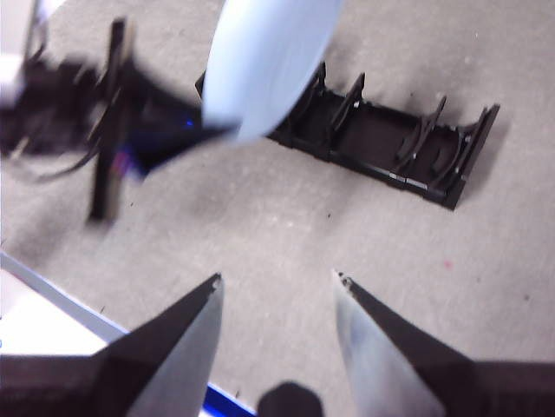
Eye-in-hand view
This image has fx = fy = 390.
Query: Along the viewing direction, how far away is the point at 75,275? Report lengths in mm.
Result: 556 mm.
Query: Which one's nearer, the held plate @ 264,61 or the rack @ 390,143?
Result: The held plate, it seems.
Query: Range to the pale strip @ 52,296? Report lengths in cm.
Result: 55.1 cm or so.
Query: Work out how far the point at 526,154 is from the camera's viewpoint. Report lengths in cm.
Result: Around 52.3 cm.
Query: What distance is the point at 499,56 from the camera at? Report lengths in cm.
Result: Roughly 60.2 cm from the viewpoint.
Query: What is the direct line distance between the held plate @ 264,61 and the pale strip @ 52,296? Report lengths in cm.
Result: About 46.0 cm apart.
